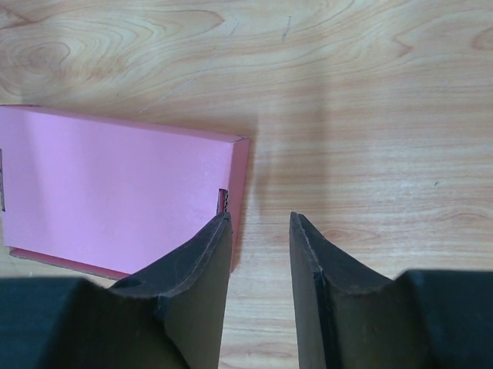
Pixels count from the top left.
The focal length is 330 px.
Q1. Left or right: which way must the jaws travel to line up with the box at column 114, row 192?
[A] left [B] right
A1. [A]

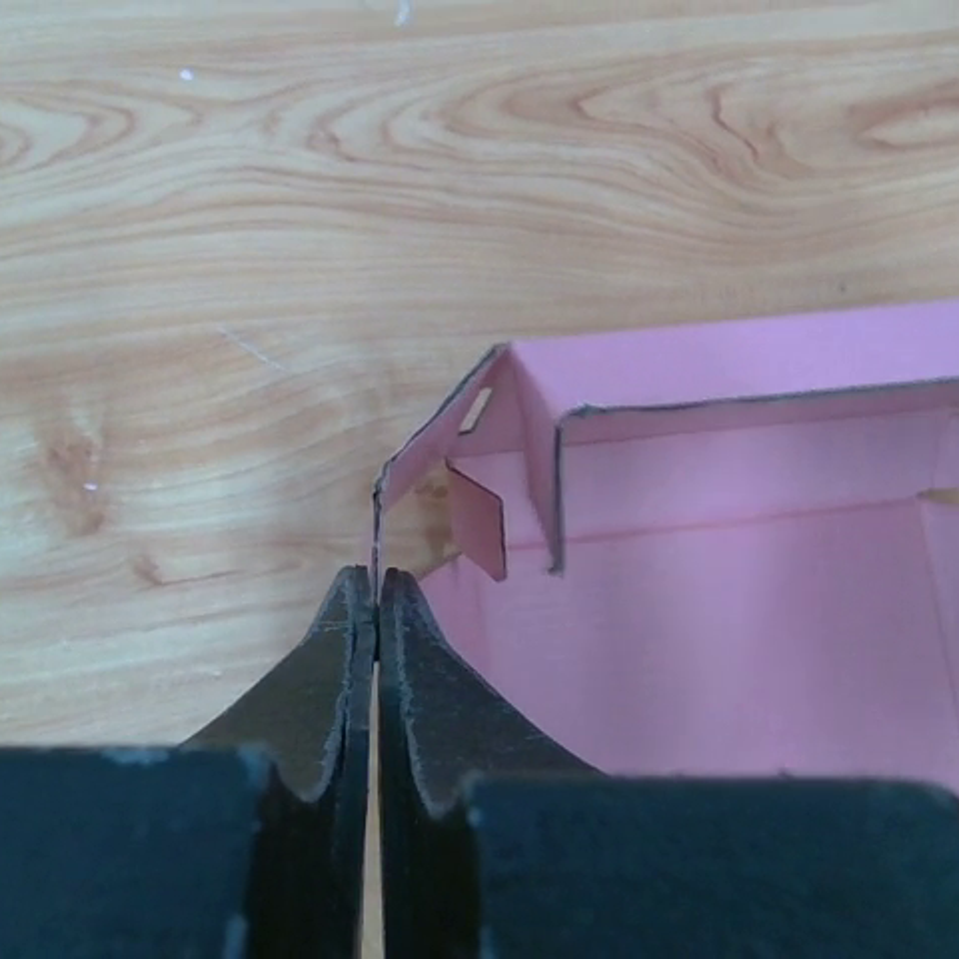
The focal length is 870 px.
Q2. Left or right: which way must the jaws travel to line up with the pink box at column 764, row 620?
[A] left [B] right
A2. [B]

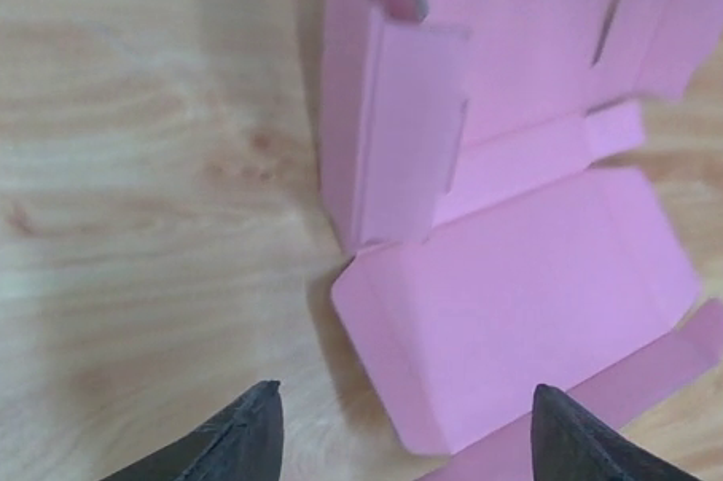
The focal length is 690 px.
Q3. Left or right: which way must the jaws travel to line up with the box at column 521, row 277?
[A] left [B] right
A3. [B]

